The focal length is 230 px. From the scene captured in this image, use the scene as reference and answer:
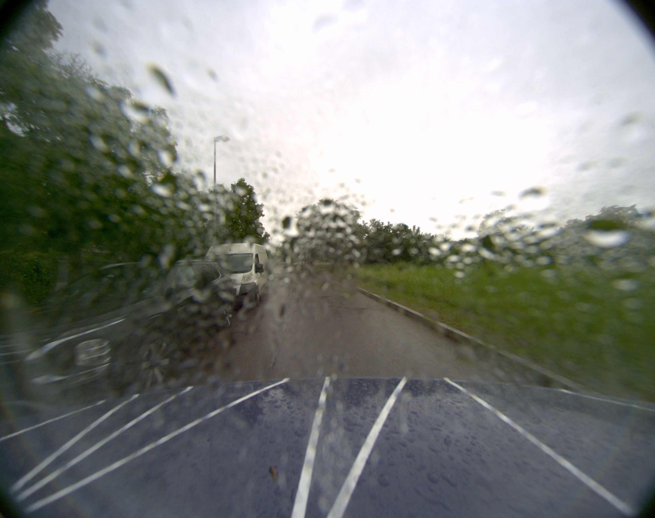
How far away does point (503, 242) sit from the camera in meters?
24.2

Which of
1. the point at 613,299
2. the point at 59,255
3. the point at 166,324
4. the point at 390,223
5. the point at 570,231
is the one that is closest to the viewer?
the point at 166,324

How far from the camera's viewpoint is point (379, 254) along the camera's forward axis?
2701cm

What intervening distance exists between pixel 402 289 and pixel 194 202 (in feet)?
26.7

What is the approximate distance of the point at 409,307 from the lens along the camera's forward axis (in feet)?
23.7

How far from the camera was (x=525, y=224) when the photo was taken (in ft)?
83.9

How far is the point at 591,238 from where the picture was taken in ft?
76.1

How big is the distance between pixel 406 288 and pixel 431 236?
19.6m

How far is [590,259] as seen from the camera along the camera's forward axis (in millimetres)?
23517

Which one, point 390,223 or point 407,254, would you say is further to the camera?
point 390,223

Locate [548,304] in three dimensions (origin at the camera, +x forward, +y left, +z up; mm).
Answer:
(5459, -5228, -1026)

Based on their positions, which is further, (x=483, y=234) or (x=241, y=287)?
(x=483, y=234)

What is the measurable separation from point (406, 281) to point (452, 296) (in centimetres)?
358

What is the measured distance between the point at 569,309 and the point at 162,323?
7639mm

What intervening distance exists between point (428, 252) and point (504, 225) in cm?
910

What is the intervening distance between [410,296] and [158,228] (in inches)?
324

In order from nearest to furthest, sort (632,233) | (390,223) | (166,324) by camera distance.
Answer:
(166,324), (632,233), (390,223)

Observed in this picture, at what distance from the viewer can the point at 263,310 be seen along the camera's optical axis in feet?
26.9

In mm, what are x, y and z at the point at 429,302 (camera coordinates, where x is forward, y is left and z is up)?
(7380, -3226, -1294)

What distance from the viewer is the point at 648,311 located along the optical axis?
167 inches

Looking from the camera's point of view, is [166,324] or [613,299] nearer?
[166,324]

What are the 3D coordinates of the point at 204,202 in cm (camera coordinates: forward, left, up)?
(695, 375, 179)

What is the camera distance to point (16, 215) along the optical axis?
14.0 feet
